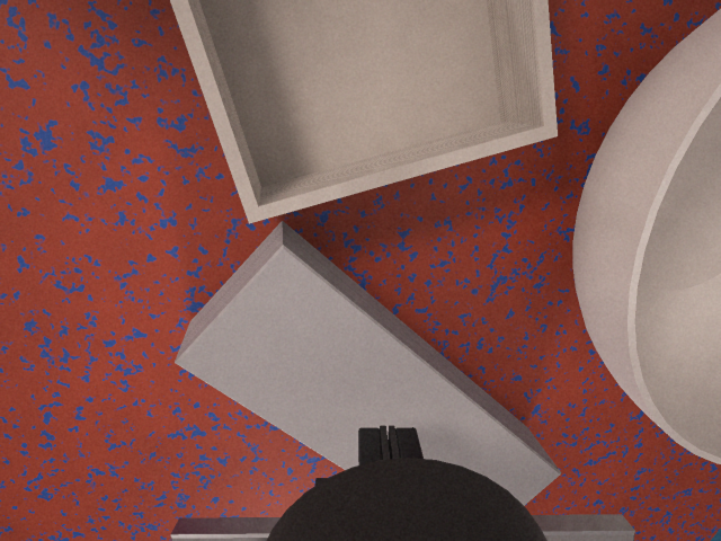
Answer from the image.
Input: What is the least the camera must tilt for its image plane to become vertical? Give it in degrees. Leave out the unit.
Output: 67
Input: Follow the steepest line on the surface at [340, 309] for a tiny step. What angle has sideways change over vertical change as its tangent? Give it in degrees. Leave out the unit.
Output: 90
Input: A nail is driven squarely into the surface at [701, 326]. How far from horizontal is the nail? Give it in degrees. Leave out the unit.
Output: 45
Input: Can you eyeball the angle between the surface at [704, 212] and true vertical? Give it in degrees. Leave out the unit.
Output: 90
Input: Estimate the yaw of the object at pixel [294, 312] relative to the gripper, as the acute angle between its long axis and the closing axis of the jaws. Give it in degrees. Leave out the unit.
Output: 44
